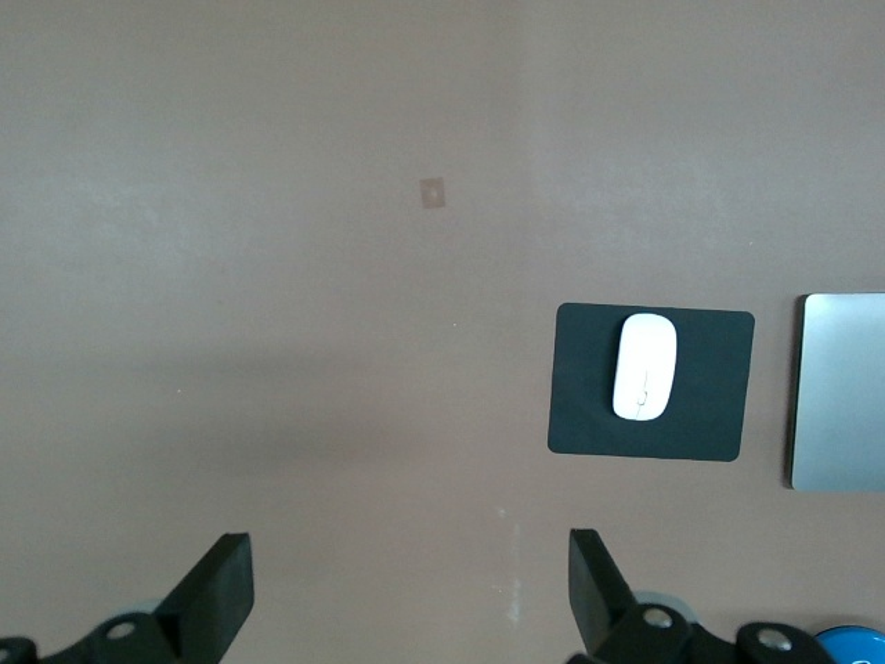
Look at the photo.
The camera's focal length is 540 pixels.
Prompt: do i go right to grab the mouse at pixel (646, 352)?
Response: Yes.

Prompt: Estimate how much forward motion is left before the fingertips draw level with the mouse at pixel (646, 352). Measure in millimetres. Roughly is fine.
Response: 388 mm.

